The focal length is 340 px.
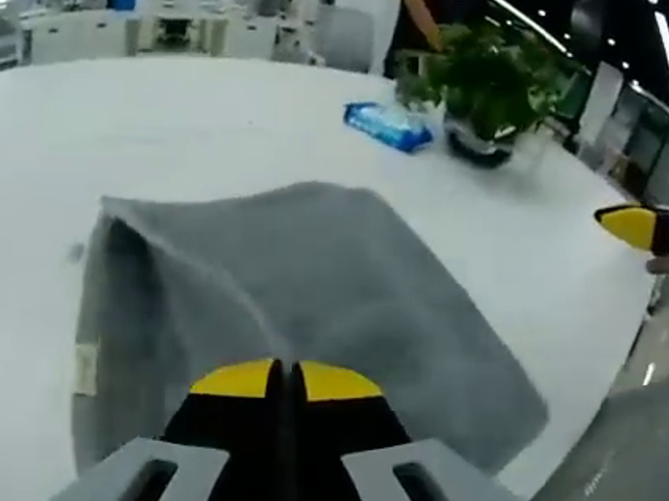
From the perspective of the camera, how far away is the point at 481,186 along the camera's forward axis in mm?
592

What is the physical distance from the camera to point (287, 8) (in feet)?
9.086

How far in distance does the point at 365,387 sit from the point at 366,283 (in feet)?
0.684

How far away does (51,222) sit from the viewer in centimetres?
25.0

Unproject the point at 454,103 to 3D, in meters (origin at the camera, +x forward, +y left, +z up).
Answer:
(0.587, -0.244, 0.277)

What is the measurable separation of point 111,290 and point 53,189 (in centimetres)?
19.1

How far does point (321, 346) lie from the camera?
0.243 m

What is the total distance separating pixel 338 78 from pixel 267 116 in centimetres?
52.5

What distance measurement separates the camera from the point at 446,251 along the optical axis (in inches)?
15.57

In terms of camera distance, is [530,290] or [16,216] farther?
[530,290]

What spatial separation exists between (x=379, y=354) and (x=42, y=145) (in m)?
0.520

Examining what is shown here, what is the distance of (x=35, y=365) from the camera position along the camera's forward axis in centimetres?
15.5

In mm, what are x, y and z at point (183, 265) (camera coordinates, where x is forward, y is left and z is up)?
(261, 125, -14)

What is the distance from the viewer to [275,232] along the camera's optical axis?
32.0 cm

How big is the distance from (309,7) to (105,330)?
323.3 centimetres

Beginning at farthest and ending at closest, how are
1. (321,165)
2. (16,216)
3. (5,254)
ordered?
(321,165) → (16,216) → (5,254)

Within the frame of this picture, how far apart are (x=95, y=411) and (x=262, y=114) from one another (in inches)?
21.88

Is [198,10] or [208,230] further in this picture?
[198,10]

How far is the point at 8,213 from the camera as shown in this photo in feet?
0.765

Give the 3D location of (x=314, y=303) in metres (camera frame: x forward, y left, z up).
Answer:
(0.271, 0.015, -0.043)

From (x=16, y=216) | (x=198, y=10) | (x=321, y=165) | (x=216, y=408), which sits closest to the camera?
(x=216, y=408)

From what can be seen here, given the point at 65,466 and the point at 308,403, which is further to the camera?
the point at 65,466

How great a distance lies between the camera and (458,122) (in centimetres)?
60.4
